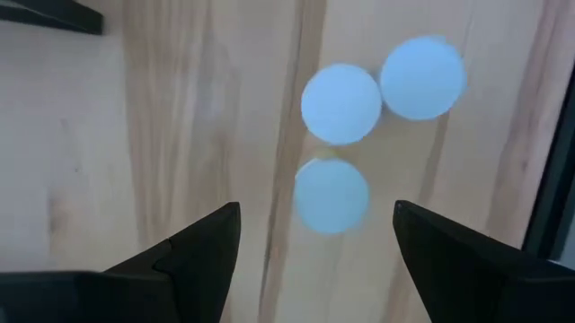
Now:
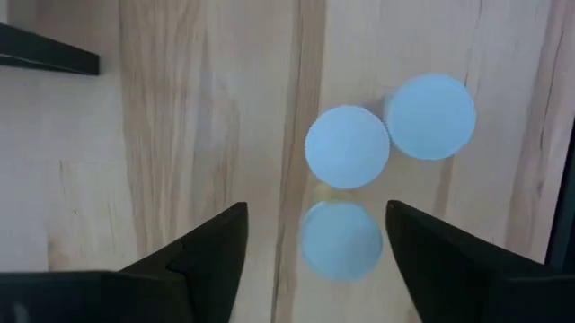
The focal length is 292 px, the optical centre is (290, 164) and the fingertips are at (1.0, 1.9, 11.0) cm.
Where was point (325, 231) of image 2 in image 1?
[317, 185]
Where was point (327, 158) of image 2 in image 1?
[322, 114]
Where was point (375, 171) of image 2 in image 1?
[367, 128]
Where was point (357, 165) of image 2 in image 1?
[349, 122]
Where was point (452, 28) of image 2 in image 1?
out of view
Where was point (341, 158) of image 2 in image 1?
[335, 114]
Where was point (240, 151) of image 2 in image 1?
[239, 119]
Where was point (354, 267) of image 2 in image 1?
[344, 221]
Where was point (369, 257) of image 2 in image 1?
[359, 211]
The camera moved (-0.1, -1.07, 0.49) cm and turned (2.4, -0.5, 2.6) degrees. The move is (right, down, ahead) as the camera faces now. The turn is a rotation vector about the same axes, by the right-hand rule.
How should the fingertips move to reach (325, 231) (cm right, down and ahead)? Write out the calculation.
Same point in image 1: (317, 185)
Lens distortion: small
Corrected for the turn = (317, 185) rotated by (-2.4, 0.5, -2.6) degrees = (321, 196)
Parallax in y = 196 − 231 = -35 px
Pixels from centre = 196 − 164 = 32 px
Depth = (focal length × move down − pixels from centre × move ahead) / parallax = (292 × (-1.07) − 32 × 0.49) / (-35) = (-312.44 − 15.68) / (-35) = -328.12 / (-35) = 9.4 cm
Right of the camera = (x − centre x) × depth / focal length = (325 − 290) × 9.4 / 292 = 1.1 cm
Down from the camera = (y − centre y) × depth / focal length = (231 − 164) × 9.4 / 292 = 2.2 cm
From the fingertips = (right, down, depth) − fingertips = (1.1, 2.2, 9.4) − (1.0, 1.9, 11.0) = (0.1, 0.3, -1.6) cm
Between the fingers? yes
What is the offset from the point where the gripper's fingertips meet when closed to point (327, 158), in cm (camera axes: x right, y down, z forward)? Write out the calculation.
Same point in image 1: (322, 114)
Lens distortion: small
Corrected for the turn = (322, 114) rotated by (-2.4, 0.5, -2.6) degrees = (322, 125)
Parallax in y = 125 − 158 = -33 px
Pixels from centre = 125 − 164 = -39 px
Depth = (focal length × move down − pixels from centre × move ahead) / parallax = (292 × (-1.07) − (-39) × 0.49) / (-33) = (-312.44 − (-19.11)) / (-33) = -293.33 / (-33) = 8.9 cm
Right of the camera = (x − centre x) × depth / focal length = (327 − 290) × 8.9 / 292 = 1.1 cm
Down from the camera = (y − centre y) × depth / focal length = (158 − 164) × 8.9 / 292 = -0.2 cm
From the fingertips = (right, down, depth) − fingertips = (1.1, -0.2, 8.9) − (1.0, 1.9, 11.0) = (0.1, -2.1, -2.1) cm
Between the fingers? no
